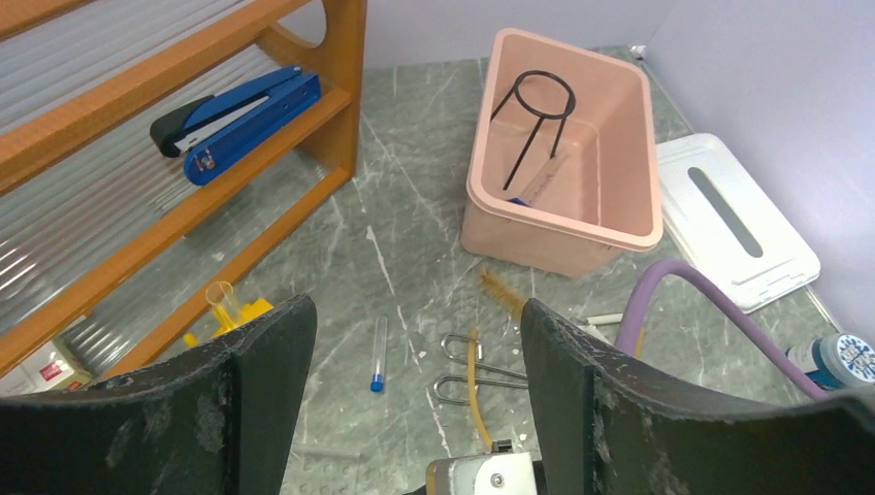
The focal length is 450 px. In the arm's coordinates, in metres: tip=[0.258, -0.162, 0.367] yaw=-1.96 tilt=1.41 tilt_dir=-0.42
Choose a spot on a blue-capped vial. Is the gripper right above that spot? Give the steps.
Blue-capped vial: pixel (379, 353)
Spot straight below the gripper: (356, 435)
Error right in the picture ≈ 0.017 m
Error up in the picture ≈ 0.086 m
Picture right, in the arm's axes = (cos(yaw), sin(yaw)) = (cos(-1.96), sin(-1.96)) = (-0.379, -0.925)
Picture up, in the arm's axes = (-sin(yaw), cos(yaw)) = (0.925, -0.379)
Move = error right × picture right + error up × picture up = 0.017 × (-0.379, -0.925) + 0.086 × (0.925, -0.379) = (0.073, -0.048) m
Goal = tip + move = (0.258, -0.162) + (0.073, -0.048) = (0.331, -0.210) m
Distance to move = √(0.073² + (-0.048)²) = 0.087 m
Lined up (within 0.02 m)? 0.087 ≥ 0.02, so no
